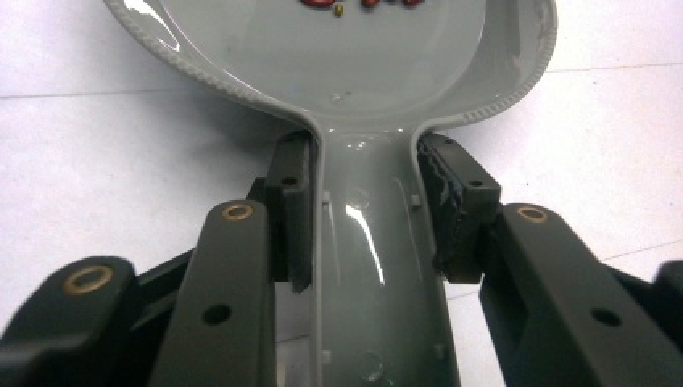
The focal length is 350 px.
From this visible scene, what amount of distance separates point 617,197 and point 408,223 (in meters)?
0.121

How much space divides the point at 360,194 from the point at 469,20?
11.0cm

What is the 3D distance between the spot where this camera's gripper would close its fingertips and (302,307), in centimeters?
4.3

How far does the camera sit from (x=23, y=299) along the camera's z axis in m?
0.095

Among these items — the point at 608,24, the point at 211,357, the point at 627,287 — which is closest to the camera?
the point at 211,357

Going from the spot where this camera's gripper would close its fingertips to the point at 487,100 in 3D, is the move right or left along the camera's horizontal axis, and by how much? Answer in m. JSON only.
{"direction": "right", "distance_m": 0.041}

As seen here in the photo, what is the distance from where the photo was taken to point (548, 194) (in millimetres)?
145

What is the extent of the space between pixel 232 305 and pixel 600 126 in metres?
0.186

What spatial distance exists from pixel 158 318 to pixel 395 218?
5.6cm

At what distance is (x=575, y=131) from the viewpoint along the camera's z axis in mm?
161

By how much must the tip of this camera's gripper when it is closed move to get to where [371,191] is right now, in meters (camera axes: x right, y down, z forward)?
(0.003, 0.004, -0.015)

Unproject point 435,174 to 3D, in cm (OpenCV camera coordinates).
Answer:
(2.3, -0.5, 8.7)

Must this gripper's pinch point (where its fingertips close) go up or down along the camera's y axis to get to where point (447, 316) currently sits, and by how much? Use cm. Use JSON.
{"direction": "down", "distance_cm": 3.2}

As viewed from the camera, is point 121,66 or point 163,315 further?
point 121,66

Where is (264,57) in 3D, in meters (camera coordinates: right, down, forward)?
(-0.028, -0.049, 0.125)

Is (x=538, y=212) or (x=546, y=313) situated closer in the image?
(x=546, y=313)

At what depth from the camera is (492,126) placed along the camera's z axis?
5.99 inches

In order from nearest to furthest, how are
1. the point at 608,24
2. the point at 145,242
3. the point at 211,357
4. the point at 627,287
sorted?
the point at 211,357 → the point at 627,287 → the point at 145,242 → the point at 608,24

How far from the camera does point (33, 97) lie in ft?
0.377

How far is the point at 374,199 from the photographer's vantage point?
0.091m

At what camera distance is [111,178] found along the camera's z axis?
11.1 centimetres

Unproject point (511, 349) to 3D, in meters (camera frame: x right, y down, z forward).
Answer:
(0.033, 0.030, 0.067)

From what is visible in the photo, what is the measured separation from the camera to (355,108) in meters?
0.122

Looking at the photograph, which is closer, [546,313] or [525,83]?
[546,313]

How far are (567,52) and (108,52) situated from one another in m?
0.211

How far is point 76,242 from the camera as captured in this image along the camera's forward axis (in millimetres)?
102

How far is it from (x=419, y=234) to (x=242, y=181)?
0.064 metres
